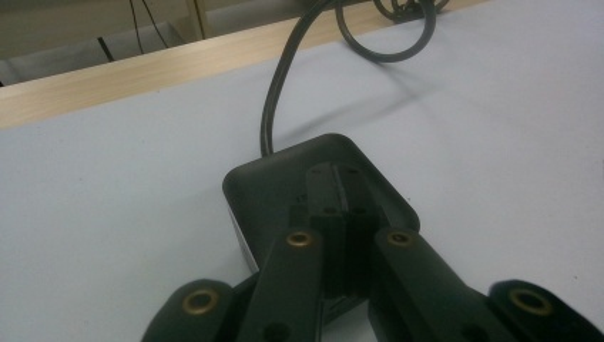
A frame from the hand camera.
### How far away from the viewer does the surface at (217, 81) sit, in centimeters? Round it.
I'd estimate 25 centimeters.

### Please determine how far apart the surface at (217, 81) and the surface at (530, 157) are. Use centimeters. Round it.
Roughly 24 centimeters.

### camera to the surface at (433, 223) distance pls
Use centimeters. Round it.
It's 18 centimeters away.

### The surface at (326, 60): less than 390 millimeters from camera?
yep

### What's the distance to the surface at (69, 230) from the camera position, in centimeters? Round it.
It's 17 centimeters away.

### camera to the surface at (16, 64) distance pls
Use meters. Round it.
The camera is 1.30 meters from the surface at (16, 64).

